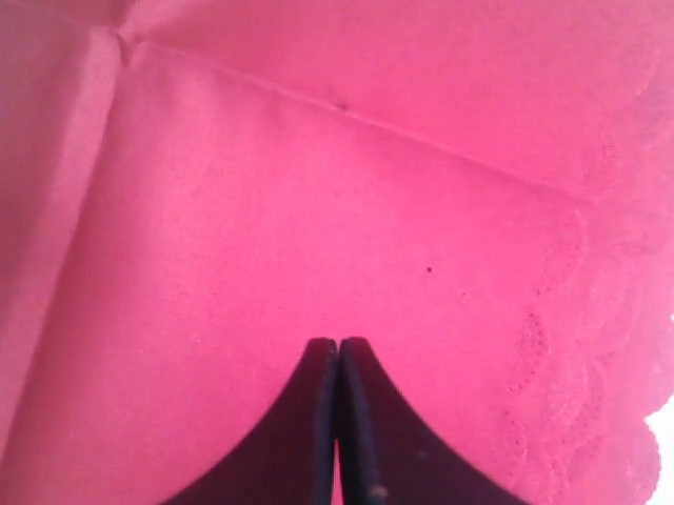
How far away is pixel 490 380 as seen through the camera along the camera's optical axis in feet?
0.61

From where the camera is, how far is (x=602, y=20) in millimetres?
183

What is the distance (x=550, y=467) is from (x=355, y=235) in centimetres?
10.8

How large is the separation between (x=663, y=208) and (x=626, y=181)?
0.056ft

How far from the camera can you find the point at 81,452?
0.18m

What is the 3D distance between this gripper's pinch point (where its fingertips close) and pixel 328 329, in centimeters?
6.3

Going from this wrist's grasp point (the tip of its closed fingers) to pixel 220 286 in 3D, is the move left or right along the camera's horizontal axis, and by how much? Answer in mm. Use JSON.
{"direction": "left", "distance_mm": 42}

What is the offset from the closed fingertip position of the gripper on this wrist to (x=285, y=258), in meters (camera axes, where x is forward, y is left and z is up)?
(0.062, 0.019, 0.025)

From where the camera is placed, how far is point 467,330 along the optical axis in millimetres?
185

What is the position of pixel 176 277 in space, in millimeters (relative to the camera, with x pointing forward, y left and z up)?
(181, 55, -16)

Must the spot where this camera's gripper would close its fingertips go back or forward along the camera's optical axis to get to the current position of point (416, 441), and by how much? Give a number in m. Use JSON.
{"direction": "back", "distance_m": 0.044}

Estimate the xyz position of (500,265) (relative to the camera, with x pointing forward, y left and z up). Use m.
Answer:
(0.185, -0.059, -0.012)

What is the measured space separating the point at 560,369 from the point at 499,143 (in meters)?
0.08

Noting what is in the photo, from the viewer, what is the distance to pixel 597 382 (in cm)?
18.7

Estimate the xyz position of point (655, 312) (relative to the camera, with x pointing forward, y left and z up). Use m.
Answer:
(0.188, -0.115, -0.029)

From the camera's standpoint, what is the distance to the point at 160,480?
18.1cm

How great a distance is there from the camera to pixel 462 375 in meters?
0.18

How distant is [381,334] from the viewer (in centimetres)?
18.4

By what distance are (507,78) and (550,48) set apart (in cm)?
1.8

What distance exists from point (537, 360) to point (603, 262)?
0.138 feet

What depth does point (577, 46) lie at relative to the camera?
18.3 cm

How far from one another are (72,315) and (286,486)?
14.4cm
